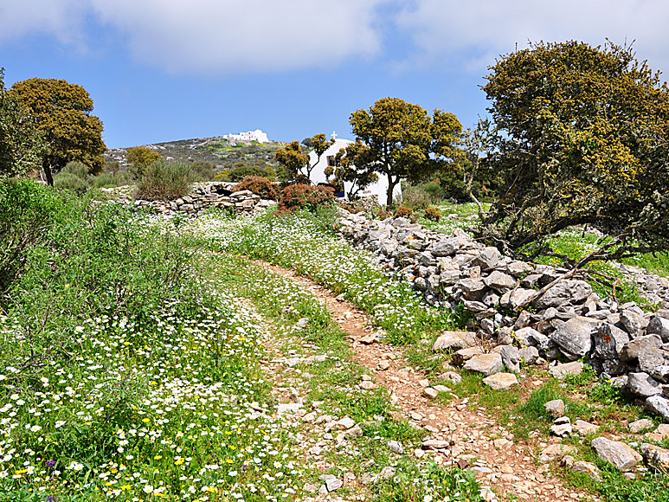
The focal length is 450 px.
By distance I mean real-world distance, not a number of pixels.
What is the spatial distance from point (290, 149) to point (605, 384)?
21344 millimetres

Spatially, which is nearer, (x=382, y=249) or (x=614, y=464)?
(x=614, y=464)

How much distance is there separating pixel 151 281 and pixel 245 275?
159 inches

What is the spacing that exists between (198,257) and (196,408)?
4.25 meters

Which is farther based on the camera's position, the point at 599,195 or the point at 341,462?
the point at 599,195

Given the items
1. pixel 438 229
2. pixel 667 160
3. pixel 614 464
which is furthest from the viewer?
pixel 438 229

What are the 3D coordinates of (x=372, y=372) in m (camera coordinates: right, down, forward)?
(0.55, 1.77, 6.58)

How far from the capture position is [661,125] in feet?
26.9

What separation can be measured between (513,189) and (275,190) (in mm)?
13091

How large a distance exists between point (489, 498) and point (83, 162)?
29284mm

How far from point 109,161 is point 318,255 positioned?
6303 cm

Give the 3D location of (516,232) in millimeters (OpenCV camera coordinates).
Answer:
(3939, -404, 9840)

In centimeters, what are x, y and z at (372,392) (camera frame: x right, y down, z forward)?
(50, 186, 594)

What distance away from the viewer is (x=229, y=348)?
6812mm

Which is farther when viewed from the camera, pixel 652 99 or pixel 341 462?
pixel 652 99

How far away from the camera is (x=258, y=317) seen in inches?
338

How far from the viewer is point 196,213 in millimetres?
20484

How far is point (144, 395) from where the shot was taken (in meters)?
4.76

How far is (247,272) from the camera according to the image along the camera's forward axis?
11.6 meters

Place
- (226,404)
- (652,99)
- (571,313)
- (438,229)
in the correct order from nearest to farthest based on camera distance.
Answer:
(226,404)
(571,313)
(652,99)
(438,229)

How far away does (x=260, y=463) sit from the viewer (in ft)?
14.1

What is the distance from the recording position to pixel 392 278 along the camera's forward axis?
32.4ft

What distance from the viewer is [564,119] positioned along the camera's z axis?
31.3 feet
